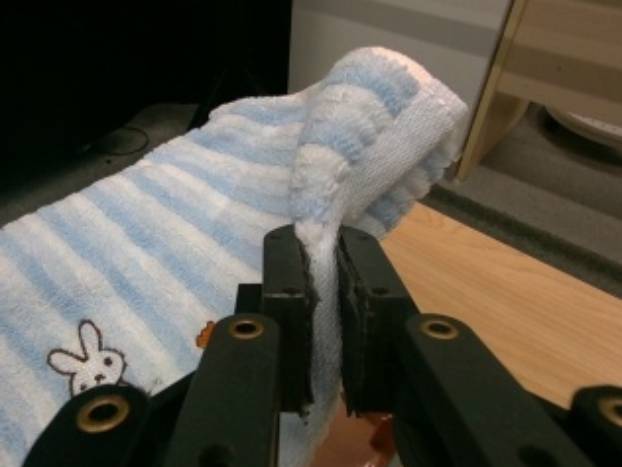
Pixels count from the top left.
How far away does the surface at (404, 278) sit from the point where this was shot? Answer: Around 36.9 centimeters.
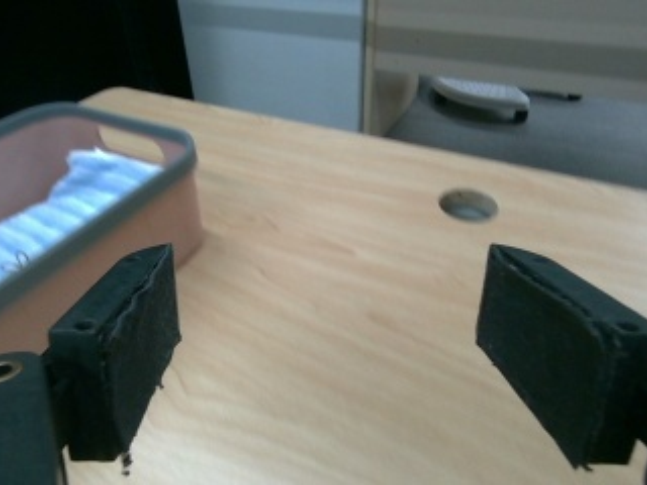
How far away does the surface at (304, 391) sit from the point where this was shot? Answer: Around 25.7 centimeters.
